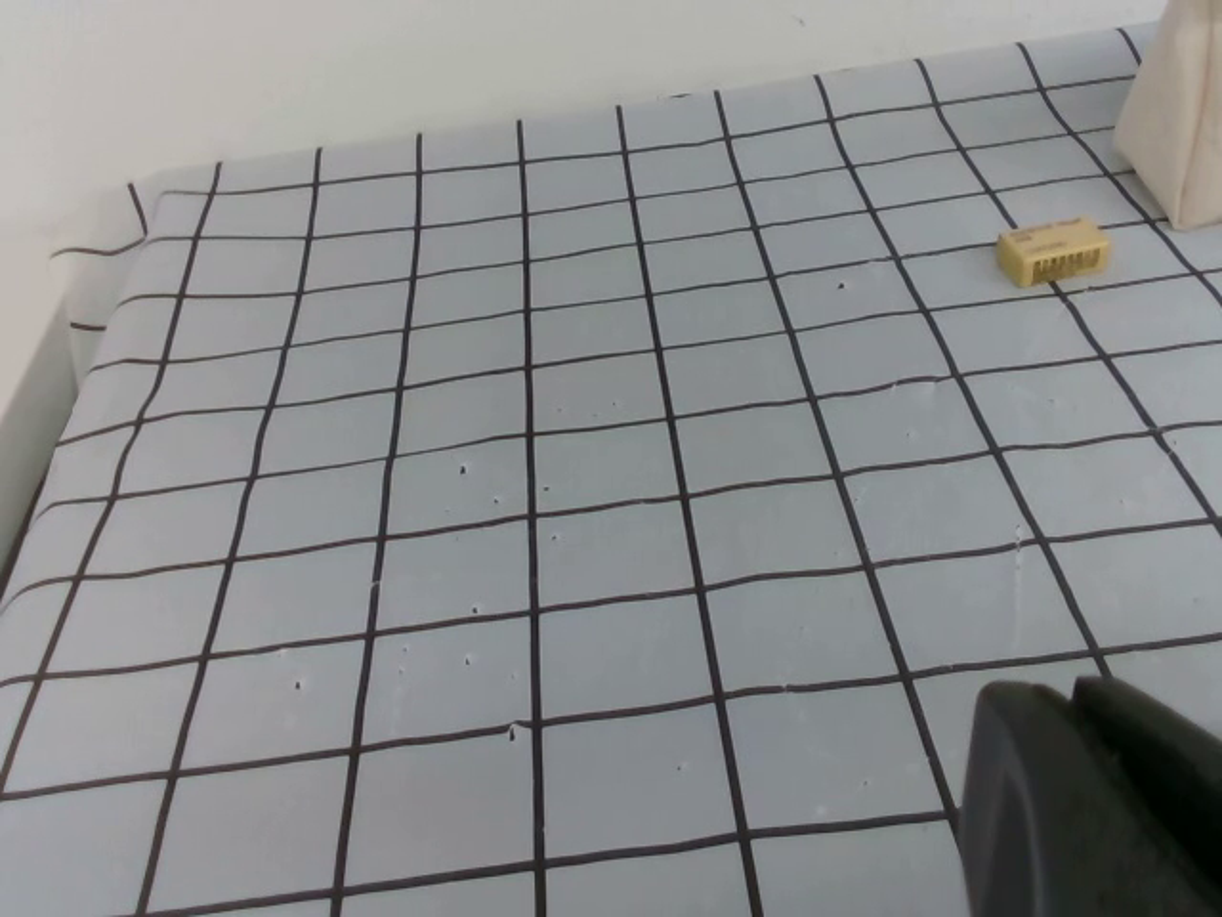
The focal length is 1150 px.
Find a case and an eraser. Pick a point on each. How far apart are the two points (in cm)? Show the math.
Case: at (1179, 115), depth ~ 42.7 cm
Eraser: at (1054, 253), depth ~ 42.5 cm
Offset in the image plane ~ 6.9 cm
Depth offset = 42.7 - 42.5 = 0.2 cm
Total distance = sqrt(offset in the image plane**2 + depth offset**2) = sqrt(6.9**2 + 0.2**2) = 6.9 cm
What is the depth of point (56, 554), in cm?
37.6
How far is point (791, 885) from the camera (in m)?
0.266
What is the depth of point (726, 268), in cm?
46.4
